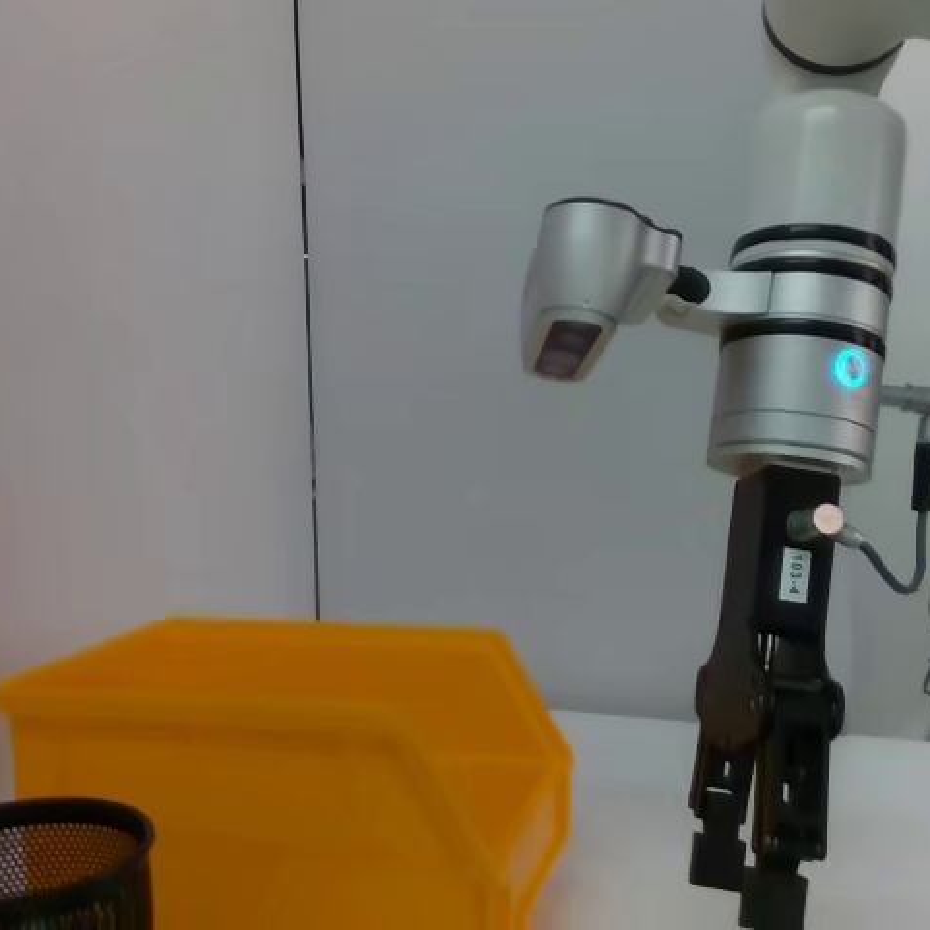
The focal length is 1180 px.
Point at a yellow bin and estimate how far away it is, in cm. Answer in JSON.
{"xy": [334, 775], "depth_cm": 44.3}
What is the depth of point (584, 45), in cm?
84.3
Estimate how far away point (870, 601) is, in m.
2.308
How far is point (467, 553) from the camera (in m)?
0.886
